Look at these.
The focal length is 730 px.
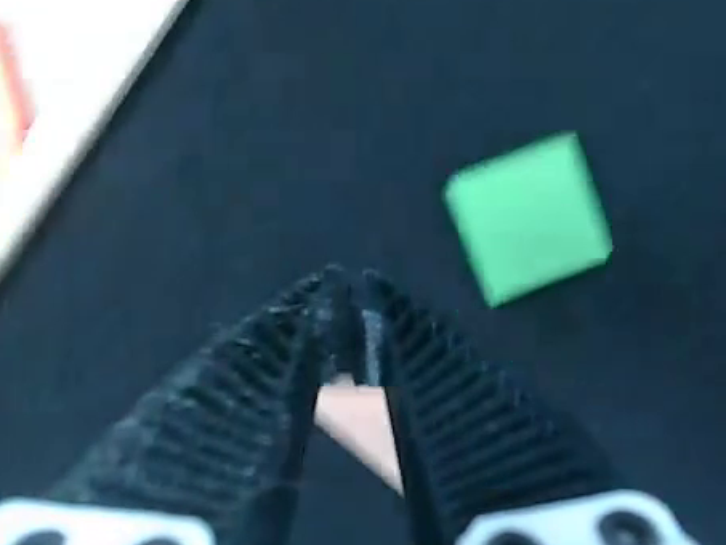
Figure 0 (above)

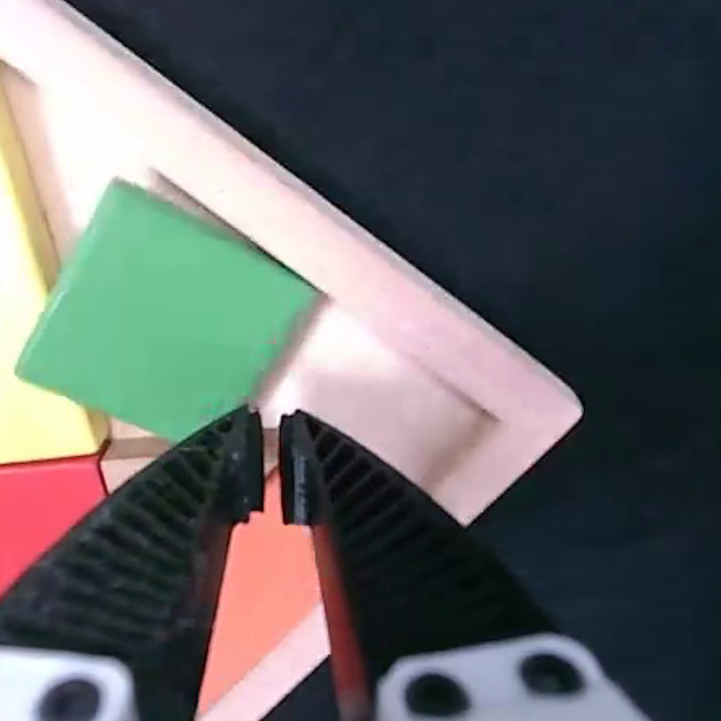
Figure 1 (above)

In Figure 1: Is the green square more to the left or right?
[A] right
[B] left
B

